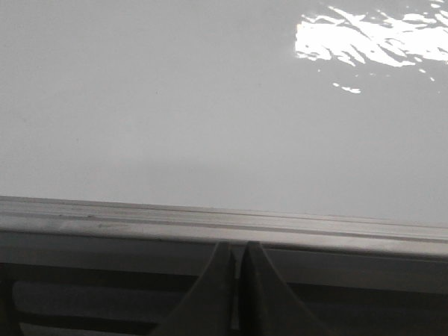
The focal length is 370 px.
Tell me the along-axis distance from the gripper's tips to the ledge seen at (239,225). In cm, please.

9.0 cm along the approach axis.

